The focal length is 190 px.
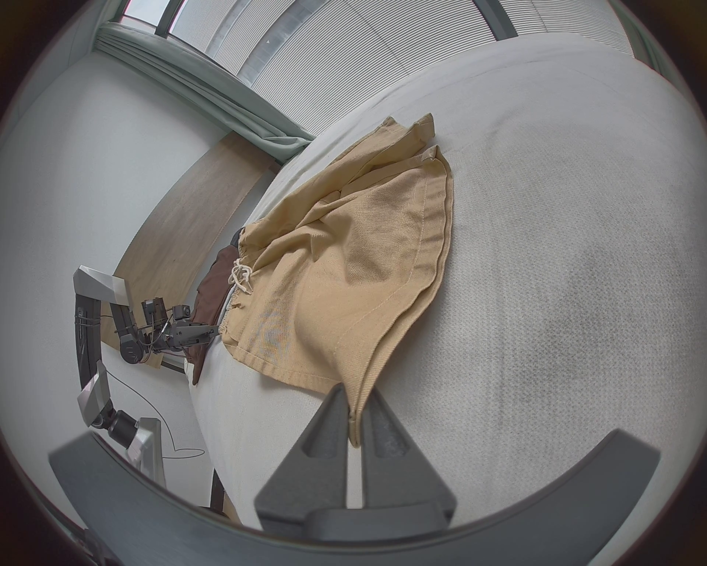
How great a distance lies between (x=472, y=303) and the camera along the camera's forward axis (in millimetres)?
91

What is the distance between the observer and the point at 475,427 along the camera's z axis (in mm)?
63

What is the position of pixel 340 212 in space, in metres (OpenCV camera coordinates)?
(-0.012, -0.068, 0.173)

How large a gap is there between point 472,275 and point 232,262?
0.607 m

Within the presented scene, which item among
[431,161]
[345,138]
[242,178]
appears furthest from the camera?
[242,178]

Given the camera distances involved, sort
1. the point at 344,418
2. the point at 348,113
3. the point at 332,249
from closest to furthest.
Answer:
the point at 344,418 → the point at 332,249 → the point at 348,113

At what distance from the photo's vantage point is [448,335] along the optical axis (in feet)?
0.304

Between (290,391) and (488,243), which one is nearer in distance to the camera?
(488,243)

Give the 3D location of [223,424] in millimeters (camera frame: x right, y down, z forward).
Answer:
(-194, 209, 210)

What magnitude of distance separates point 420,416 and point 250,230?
36.9 cm

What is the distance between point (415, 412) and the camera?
0.277ft

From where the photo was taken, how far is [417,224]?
130mm

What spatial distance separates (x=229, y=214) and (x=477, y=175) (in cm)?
121.9

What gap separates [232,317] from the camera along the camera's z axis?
0.322 meters

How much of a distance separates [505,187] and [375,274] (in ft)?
0.371

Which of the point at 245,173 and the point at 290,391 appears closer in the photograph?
the point at 290,391

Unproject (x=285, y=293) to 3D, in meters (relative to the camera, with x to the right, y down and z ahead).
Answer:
(-0.075, 0.010, 0.203)

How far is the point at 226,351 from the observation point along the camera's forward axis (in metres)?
0.312

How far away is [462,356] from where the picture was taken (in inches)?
3.27

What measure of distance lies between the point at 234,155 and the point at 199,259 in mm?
733

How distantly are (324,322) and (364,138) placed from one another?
37.9 centimetres

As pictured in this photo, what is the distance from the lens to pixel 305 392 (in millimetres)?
141

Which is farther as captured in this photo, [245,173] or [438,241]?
[245,173]
